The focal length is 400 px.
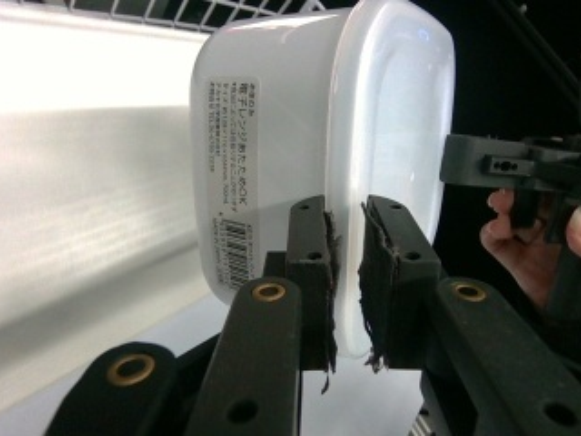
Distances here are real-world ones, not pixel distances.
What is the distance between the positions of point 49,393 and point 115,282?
9.5 centimetres

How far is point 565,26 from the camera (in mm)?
891

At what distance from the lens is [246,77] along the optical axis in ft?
0.486

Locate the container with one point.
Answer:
[305,137]

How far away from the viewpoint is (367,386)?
484mm

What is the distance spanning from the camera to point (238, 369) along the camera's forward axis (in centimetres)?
5.5

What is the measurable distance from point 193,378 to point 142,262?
33.6 centimetres

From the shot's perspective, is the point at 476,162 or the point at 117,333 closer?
the point at 476,162

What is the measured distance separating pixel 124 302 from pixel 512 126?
99.7 cm

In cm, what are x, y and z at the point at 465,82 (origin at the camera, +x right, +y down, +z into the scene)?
(46.9, -36.2, 102.9)

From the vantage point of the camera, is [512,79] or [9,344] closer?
[9,344]

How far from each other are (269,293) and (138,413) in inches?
1.18

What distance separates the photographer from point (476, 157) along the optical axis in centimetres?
19.0

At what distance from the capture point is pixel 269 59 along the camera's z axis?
141 millimetres

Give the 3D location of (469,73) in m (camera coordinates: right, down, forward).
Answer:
(0.475, -0.383, 1.019)

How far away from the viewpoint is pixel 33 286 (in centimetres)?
31.2

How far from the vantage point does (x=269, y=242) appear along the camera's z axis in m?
0.163

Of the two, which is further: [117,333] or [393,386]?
[393,386]
